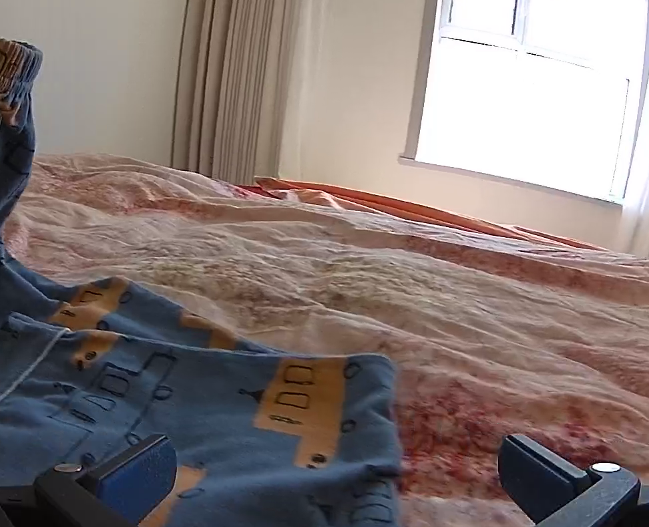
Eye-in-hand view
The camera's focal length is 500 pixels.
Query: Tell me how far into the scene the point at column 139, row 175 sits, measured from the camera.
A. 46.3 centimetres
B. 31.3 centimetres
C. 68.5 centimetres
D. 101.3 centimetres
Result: C
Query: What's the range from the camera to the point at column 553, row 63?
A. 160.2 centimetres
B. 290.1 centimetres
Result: B
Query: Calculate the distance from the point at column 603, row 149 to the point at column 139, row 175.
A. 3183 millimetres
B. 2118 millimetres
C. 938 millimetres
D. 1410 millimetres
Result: A
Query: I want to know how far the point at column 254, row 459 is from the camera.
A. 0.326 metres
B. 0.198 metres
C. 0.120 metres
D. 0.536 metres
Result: B
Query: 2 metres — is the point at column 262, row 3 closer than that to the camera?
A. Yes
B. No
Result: B
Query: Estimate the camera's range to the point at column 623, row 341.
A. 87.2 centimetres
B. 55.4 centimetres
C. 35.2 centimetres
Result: C
